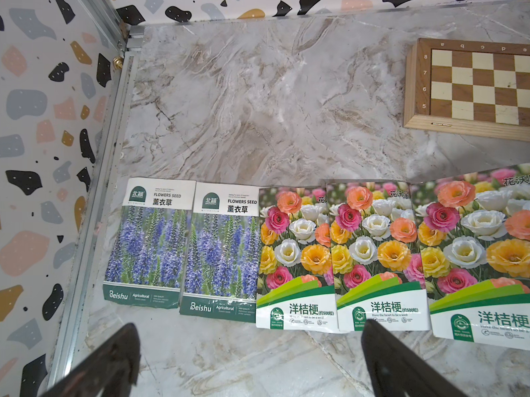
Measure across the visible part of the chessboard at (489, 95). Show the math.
Physical span: about 12.9 cm
Edge pixels: (487, 136), (493, 42)
Span in the image = sqrt((493 - 487)^2 + (136 - 42)^2) = 94 px
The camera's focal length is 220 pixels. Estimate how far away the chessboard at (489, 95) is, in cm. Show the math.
Depth = focal length * physical span / span in the image = 220 * 12.9 / 94 = 30.2 cm
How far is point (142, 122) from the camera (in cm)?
37.4
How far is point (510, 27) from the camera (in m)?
0.35
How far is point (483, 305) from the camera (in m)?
0.26
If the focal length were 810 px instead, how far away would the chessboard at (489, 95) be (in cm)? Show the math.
Depth = focal length * physical span / span in the image = 810 * 12.9 / 94 = 111.2 cm
